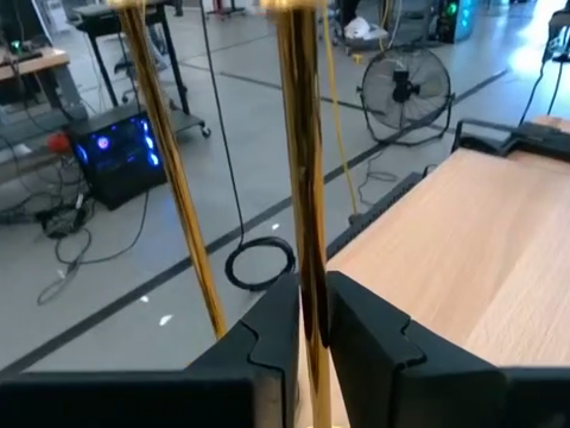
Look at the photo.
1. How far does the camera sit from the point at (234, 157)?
269.4 cm from the camera.
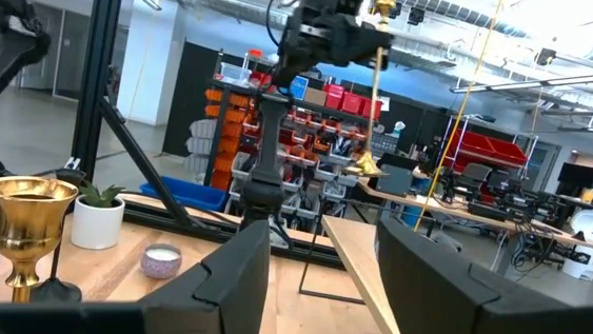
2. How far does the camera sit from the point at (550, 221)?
282.8 cm from the camera.
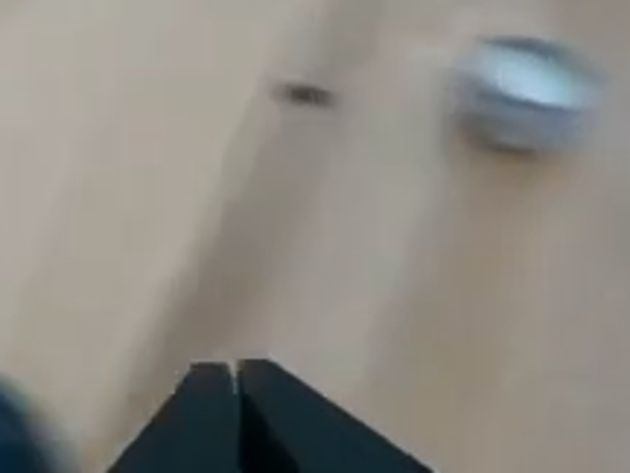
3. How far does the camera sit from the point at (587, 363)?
43.7 cm from the camera.
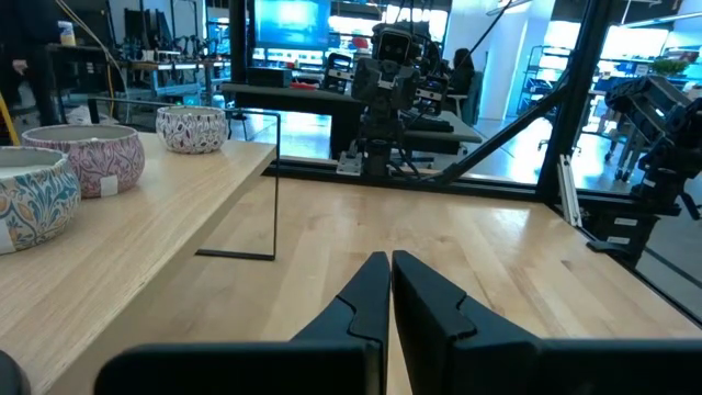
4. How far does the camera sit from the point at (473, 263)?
48.4 cm from the camera.
